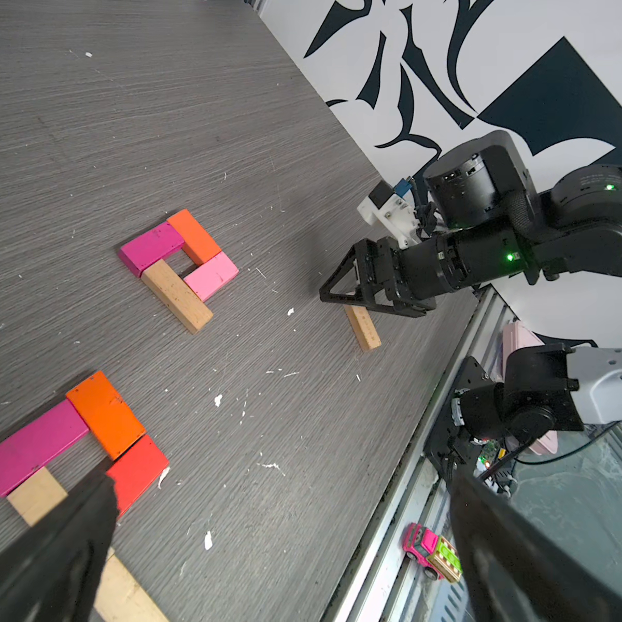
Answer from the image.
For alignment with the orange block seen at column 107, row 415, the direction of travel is left.
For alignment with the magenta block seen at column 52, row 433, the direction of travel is left.
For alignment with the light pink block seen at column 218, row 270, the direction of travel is left.
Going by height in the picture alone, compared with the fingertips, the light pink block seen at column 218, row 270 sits higher.
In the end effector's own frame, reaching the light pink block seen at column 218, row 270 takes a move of 61 mm to the left, 57 mm down and 289 mm forward.
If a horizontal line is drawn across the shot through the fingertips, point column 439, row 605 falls below it.
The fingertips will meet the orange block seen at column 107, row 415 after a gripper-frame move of 130 mm to the left, 110 mm down and 140 mm forward.
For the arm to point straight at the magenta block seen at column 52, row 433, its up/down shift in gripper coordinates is 105 mm down.
